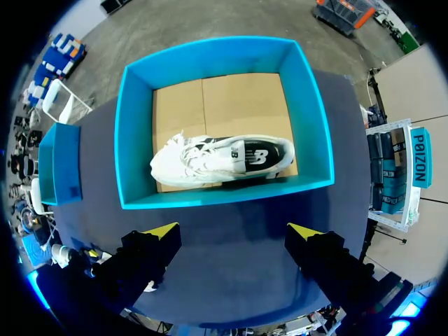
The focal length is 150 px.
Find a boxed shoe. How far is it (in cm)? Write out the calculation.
Location: (224, 159)
Edges: (221, 182), (222, 137)
Size in pixels = sqrt((222 - 221)^2 + (182 - 137)^2) = 45 px
True size ≈ 7.6 cm
Distance from the camera = focal length * true size / size in pixels = 150 * 7.6 / 45 = 25.3 cm
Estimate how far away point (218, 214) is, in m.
0.344
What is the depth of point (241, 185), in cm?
29.5
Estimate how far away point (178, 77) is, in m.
0.299
